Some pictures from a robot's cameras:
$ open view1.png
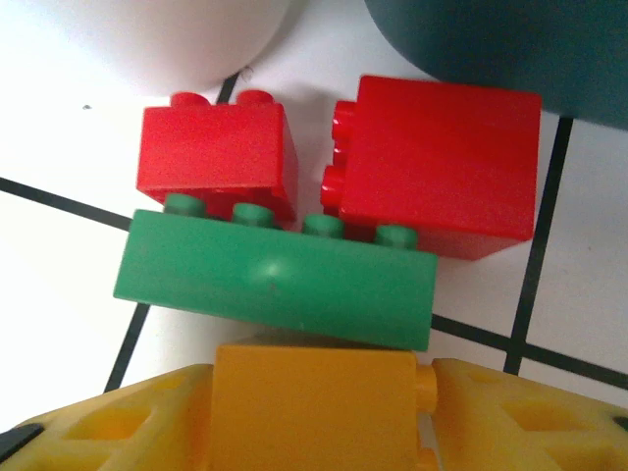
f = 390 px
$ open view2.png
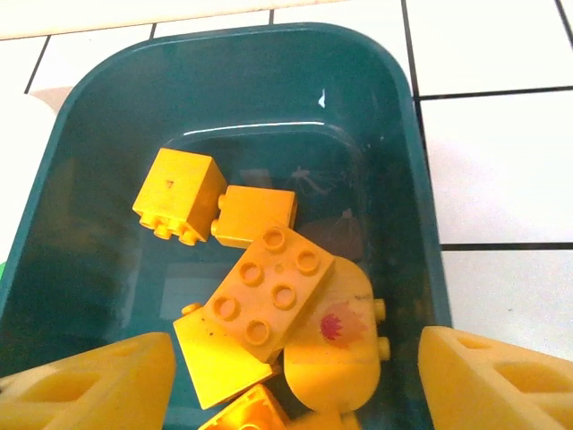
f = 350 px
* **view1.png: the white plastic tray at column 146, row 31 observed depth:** 3 inches.
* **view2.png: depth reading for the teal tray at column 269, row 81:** 8 inches.
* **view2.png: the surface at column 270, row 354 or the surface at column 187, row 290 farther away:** The surface at column 187, row 290.
